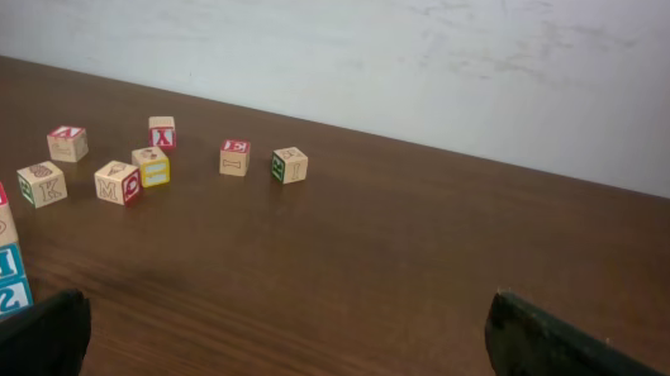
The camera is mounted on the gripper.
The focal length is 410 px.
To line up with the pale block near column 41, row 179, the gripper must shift left.
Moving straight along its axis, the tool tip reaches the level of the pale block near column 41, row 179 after 26.6 cm.
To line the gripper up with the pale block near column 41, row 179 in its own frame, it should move 23.1 cm left and 10.3 cm down.
